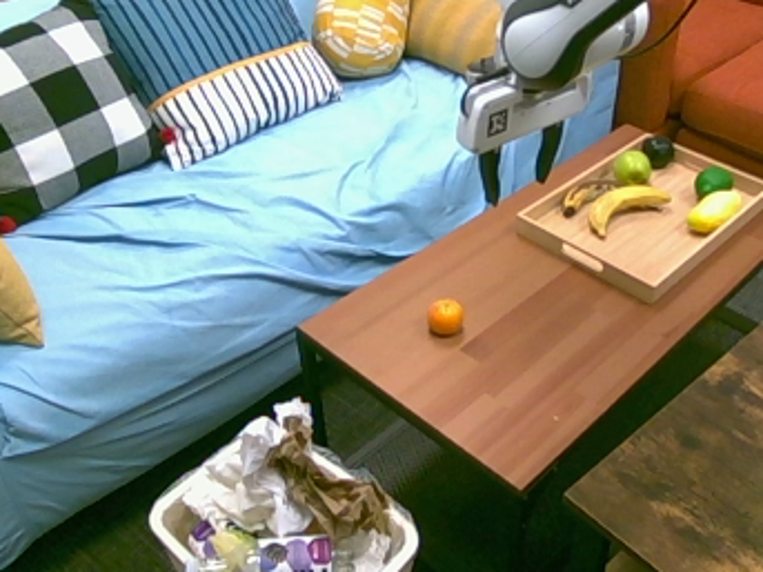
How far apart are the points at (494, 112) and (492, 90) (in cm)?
2.7
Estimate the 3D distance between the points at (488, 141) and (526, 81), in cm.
16.5
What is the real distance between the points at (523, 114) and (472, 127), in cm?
8.0
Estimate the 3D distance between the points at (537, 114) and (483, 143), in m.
0.087
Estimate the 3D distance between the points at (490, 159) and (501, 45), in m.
0.211
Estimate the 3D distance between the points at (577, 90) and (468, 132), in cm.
17.3
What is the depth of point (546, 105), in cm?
110.1
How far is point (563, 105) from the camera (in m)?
1.124
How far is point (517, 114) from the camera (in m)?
1.074
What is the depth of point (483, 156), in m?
1.106
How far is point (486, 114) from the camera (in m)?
1.037
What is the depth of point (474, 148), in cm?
105.3
